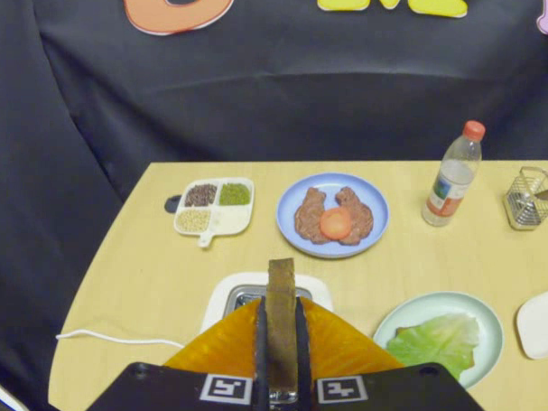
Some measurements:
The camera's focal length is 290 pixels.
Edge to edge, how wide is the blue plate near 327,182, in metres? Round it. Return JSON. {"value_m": 0.21}
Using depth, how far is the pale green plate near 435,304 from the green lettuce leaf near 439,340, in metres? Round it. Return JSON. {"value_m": 0.07}
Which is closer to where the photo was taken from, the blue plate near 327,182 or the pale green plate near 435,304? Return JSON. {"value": "pale green plate"}
